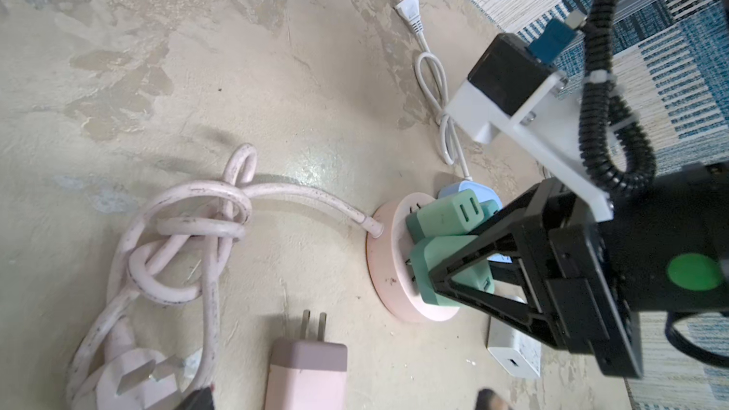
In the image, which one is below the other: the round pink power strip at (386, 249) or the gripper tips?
the gripper tips

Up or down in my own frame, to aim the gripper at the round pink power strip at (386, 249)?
down

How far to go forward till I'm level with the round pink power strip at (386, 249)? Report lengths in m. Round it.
around 0.14 m

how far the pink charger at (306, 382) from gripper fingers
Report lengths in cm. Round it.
around 10 cm

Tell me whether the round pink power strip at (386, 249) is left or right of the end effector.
right

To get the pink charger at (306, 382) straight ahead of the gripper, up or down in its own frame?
down

